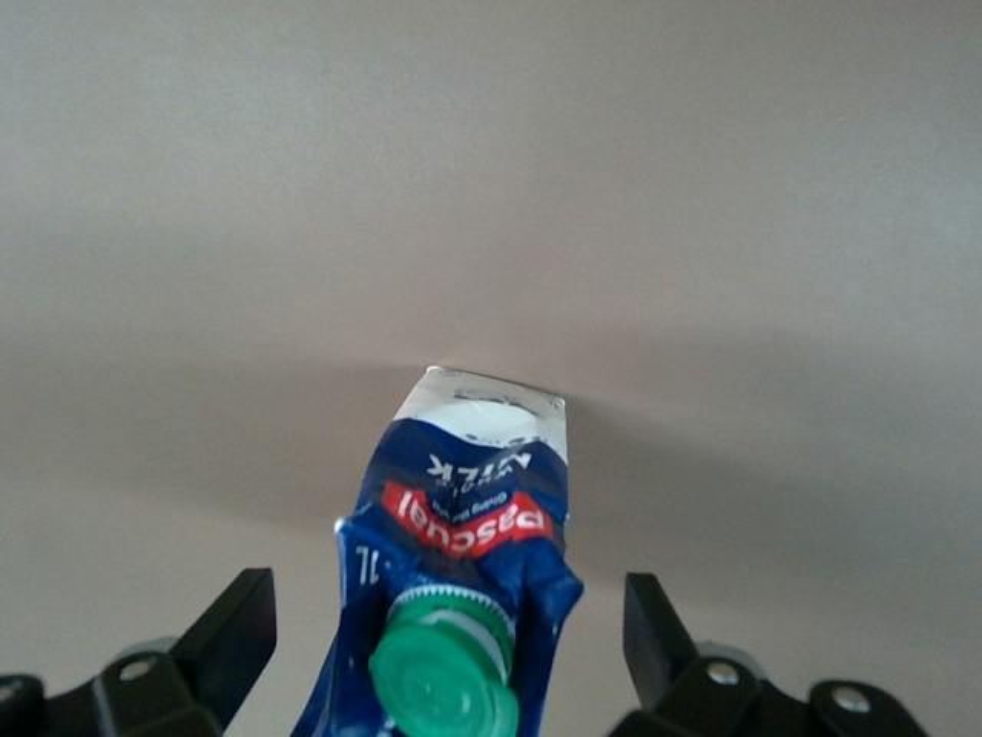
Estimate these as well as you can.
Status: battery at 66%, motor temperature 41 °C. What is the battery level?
66%

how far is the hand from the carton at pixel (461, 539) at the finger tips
The fingertips are 0.5 inches from the carton at pixel (461, 539).

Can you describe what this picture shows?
A slightly crumpled Pascual milk carton with a screw cap sits on a plain pale surface, with the black fingers of a gripper at the bottom of the view.

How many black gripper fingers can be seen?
Two fingers.

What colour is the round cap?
The cap is green.

